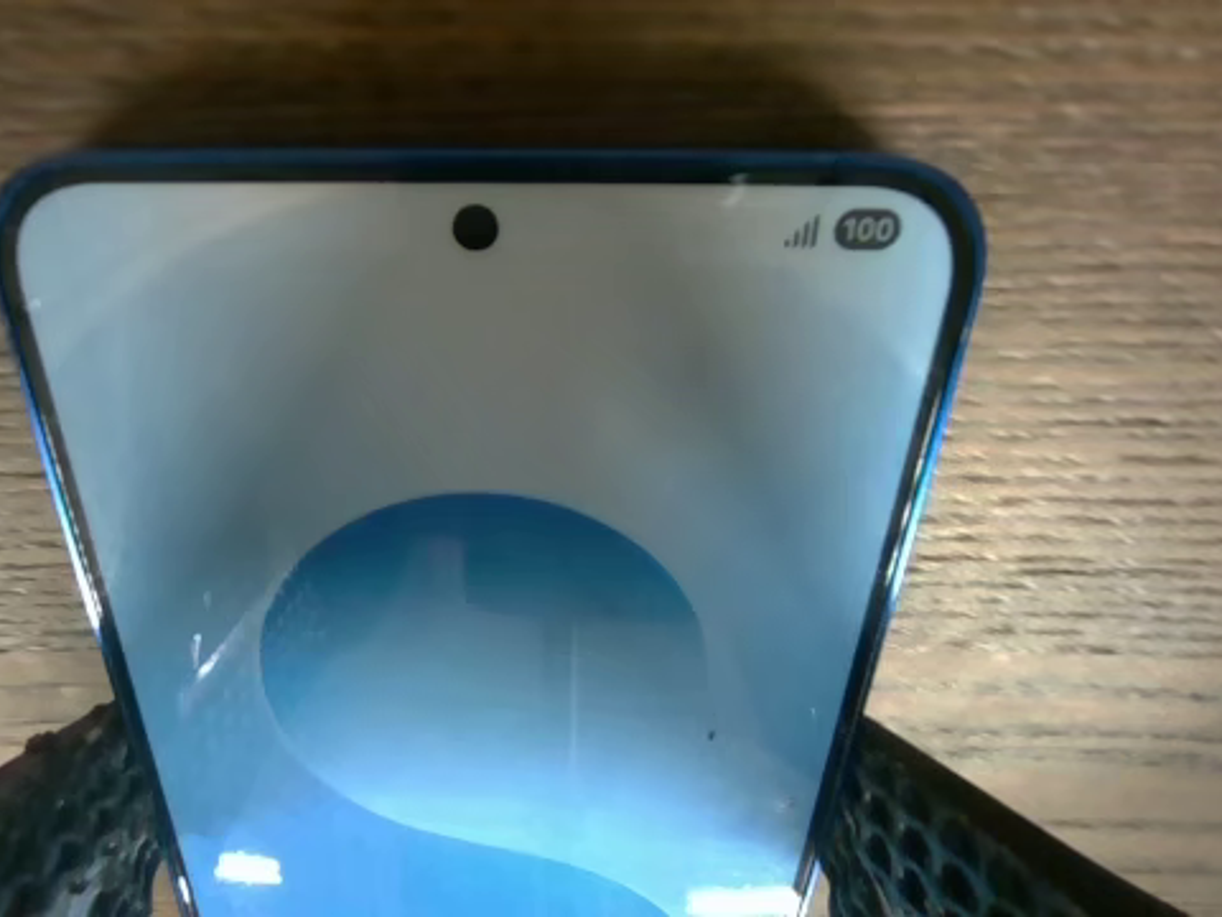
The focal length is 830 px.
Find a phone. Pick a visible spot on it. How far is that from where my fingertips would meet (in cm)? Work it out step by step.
Where the fingertips would meet: at (502, 753), depth ≈ 9.5 cm
Phone: at (490, 408), depth ≈ 6.7 cm
Ahead = object depth - fingertip depth = 6.7 - 9.5 = -2.8 cm
Right of the fingertips ≈ -0.1 cm
Down from the fingertips ≈ -3.8 cm
Straight-line distance = sqrt(ahead^2 + right^2 + down^2) = sqrt((-2.8)^2 + (-0.1)^2 + (-3.8)^2) = 4.7 cm
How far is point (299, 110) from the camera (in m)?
0.067
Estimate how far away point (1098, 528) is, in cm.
8.5
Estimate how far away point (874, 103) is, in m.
0.066
